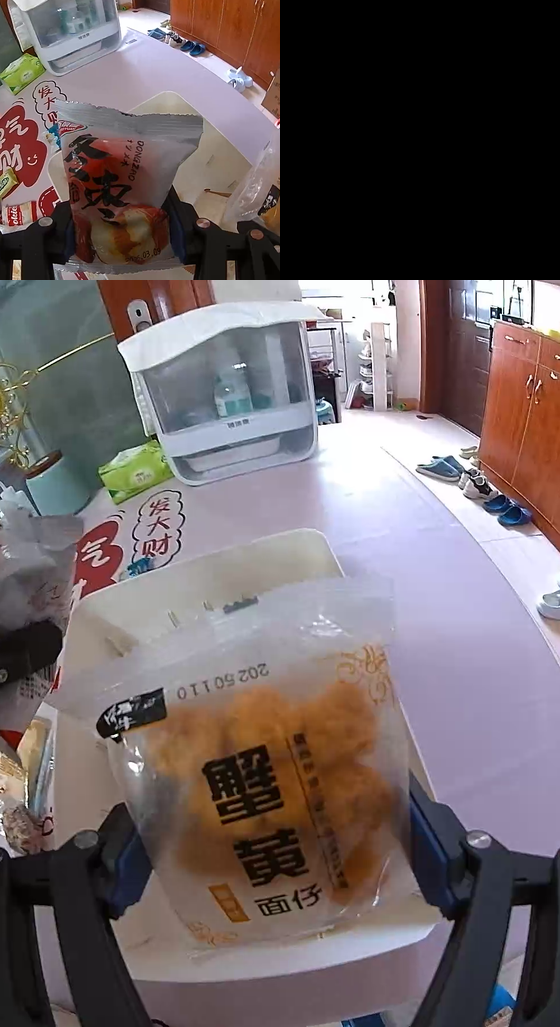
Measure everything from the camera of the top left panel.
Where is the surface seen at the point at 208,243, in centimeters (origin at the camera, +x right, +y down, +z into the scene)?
(2.9, 4.1, 6.4)

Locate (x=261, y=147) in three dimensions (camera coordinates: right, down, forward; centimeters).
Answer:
(26.8, 1.5, 35.0)

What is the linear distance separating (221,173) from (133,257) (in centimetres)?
27.2

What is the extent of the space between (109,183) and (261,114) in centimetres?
45.7

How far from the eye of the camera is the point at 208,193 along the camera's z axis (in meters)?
0.28

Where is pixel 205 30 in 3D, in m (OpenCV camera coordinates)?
(0.709, -1.131, 1.636)

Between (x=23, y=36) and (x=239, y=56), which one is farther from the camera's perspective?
(x=239, y=56)

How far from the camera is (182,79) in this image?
46.4 cm

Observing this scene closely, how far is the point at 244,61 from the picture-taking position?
4.901 feet

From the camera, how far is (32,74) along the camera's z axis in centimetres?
48.2

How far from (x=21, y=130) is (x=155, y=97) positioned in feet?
1.10

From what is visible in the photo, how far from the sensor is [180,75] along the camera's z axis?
18.69 inches

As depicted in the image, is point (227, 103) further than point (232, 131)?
Yes

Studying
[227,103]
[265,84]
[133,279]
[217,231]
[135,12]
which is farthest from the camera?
[135,12]

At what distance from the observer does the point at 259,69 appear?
139.4 cm

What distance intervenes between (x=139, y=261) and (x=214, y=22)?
2.00 metres

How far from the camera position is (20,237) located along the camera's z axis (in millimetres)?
64

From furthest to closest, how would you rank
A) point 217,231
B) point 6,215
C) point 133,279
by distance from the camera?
point 6,215
point 133,279
point 217,231

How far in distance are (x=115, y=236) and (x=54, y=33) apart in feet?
1.62

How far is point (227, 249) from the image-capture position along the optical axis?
6.4cm

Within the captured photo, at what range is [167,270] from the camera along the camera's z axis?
0.24 m

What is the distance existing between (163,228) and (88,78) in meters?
0.47

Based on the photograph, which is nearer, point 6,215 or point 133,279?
point 133,279
